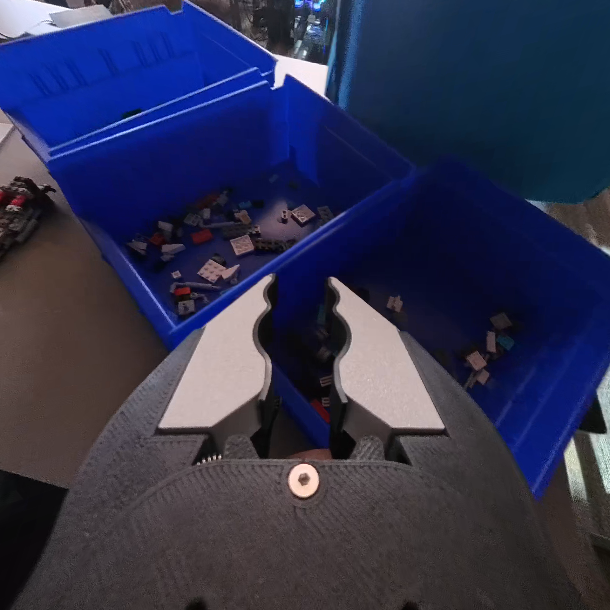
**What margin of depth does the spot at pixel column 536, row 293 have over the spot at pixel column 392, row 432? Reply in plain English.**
The depth gap between the spot at pixel column 392, row 432 and the farther spot at pixel column 536, row 293 is 221 millimetres.

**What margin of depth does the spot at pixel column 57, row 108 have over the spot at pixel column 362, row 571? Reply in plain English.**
The depth gap between the spot at pixel column 362, row 571 and the farther spot at pixel column 57, row 108 is 315 millimetres.

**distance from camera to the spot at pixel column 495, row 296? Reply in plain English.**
Looking through the camera, the spot at pixel column 495, row 296 is about 318 millimetres away.

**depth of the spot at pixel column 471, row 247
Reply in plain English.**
Seen from the camera, the spot at pixel column 471, row 247 lies at a depth of 307 millimetres.

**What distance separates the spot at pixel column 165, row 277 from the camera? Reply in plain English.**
The distance from the camera to the spot at pixel column 165, row 277 is 298 millimetres.

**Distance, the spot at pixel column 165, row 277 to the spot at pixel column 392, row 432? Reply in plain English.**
The straight-line distance between the spot at pixel column 165, row 277 and the spot at pixel column 392, row 432 is 305 millimetres.

